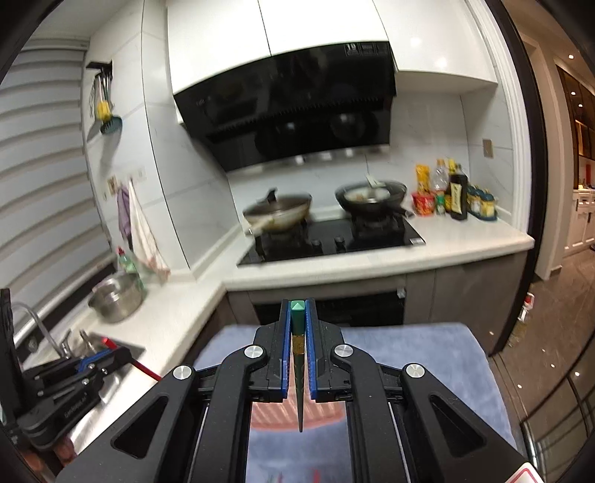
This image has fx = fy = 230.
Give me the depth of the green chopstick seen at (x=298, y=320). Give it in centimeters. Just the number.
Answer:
11
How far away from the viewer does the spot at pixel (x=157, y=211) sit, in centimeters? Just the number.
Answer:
77
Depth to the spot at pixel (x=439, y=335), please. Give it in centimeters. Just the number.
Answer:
45
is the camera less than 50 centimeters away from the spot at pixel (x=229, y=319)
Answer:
no
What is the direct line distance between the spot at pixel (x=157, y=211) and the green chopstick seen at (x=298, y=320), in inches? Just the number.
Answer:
35
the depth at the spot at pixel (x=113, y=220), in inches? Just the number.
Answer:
32
